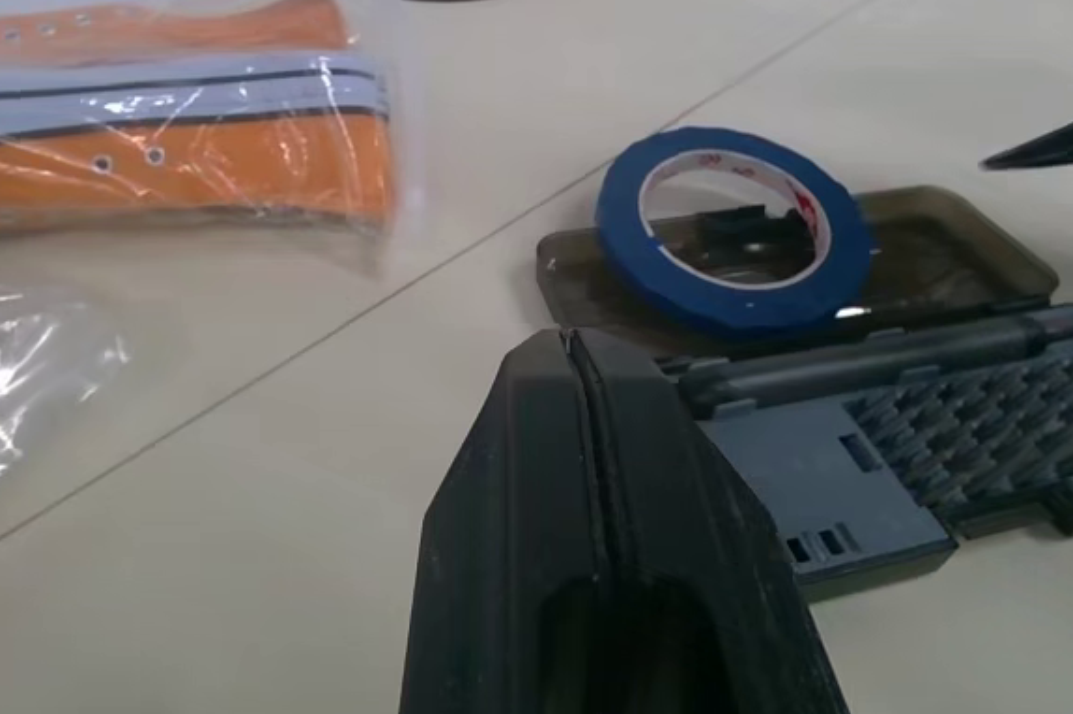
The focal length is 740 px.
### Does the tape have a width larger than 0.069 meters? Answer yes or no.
yes

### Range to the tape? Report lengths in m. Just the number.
0.291

